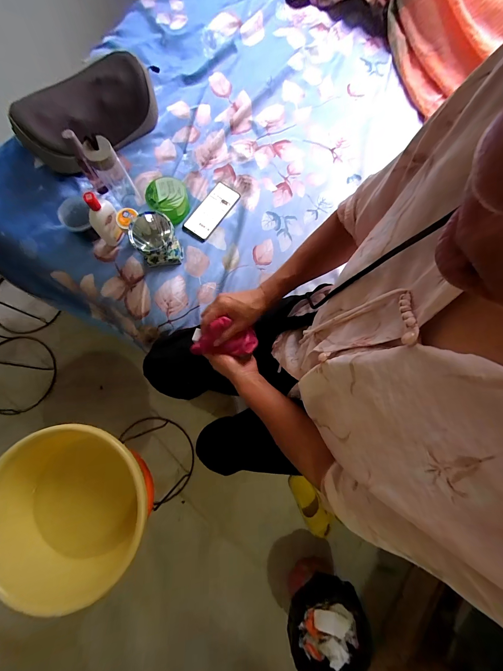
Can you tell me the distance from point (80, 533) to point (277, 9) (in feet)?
5.16

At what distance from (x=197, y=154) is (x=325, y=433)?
77.6 cm

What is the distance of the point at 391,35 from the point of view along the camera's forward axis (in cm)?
80.8

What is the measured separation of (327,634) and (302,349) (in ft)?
3.19

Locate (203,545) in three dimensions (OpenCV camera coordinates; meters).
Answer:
(-0.202, 0.871, 1.047)

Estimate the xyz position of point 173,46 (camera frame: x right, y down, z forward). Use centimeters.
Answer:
(-23.3, -85.5, 82.1)

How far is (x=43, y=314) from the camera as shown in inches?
46.21

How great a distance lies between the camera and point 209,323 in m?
0.47

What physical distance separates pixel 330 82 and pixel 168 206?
2.010 ft

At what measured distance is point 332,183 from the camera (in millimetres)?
727

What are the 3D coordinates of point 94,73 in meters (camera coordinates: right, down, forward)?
(-0.361, -0.597, 0.630)

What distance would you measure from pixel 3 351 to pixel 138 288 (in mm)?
917

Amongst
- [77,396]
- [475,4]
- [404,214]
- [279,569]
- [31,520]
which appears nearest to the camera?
[404,214]

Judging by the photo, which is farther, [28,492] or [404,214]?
[28,492]

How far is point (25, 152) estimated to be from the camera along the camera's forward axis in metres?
0.69

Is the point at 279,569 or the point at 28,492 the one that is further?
the point at 279,569

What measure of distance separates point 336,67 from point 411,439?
1045 millimetres

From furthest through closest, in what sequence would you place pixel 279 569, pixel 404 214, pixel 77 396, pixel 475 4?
pixel 77 396 > pixel 279 569 > pixel 475 4 > pixel 404 214

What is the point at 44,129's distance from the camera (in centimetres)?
62.0

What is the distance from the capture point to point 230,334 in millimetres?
486

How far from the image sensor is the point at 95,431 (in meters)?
0.61

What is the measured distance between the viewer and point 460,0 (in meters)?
0.70

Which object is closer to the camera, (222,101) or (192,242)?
(192,242)
